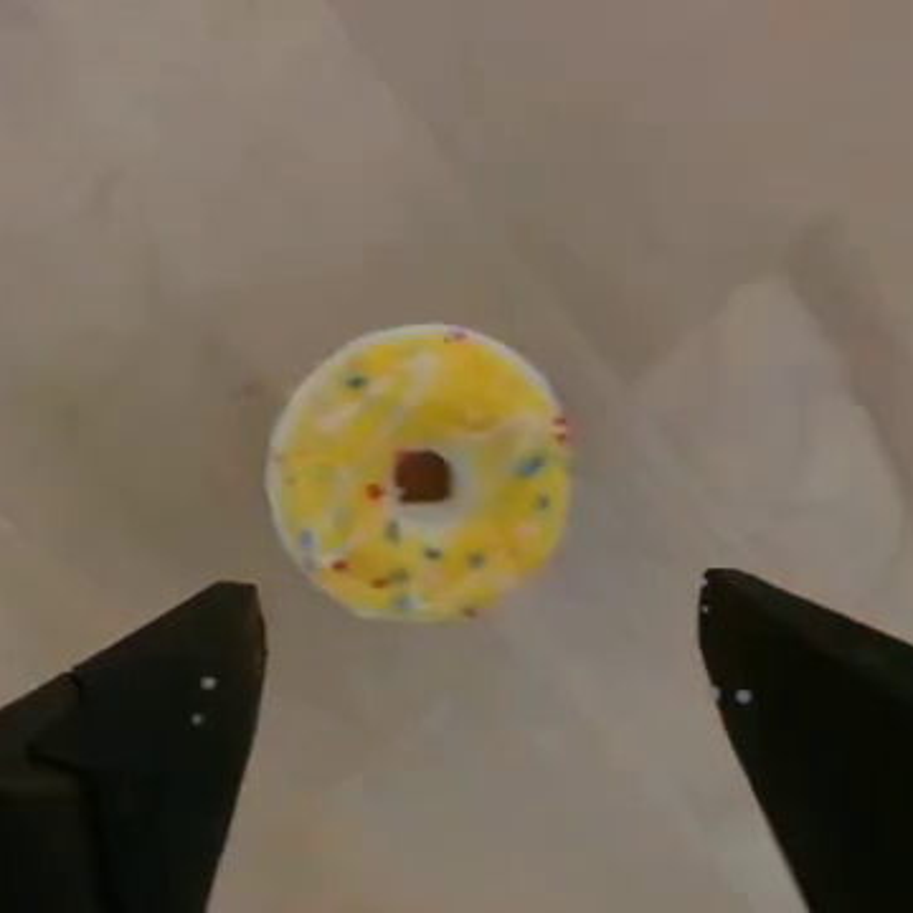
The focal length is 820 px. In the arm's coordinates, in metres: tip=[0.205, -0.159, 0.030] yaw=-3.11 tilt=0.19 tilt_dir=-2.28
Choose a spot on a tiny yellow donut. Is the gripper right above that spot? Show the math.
Tiny yellow donut: pixel (422, 475)
Going straight down, the gripper lands at: (456, 552)
Gap right in the image: about -0.005 m
Gap up in the image: about 0.012 m
Image right, in the arm's axes = (cos(yaw), sin(yaw)) = (cos(-3.11), sin(-3.11)) = (-1.000, -0.032)
Image up, in the arm's axes = (-sin(yaw), cos(yaw)) = (0.032, -1.000)
Move = gap right * image right + gap up * image up = -0.005 * (-1.000, -0.032) + 0.012 * (0.032, -1.000) = (0.005, -0.012) m
Target = tip + move = (0.205, -0.159) + (0.005, -0.012) = (0.210, -0.171) m
Distance to move = sqrt(0.005^2 + (-0.012)^2) = 0.013 m
Lined up (within 0.02 m)? 0.013 < 0.02, so yes
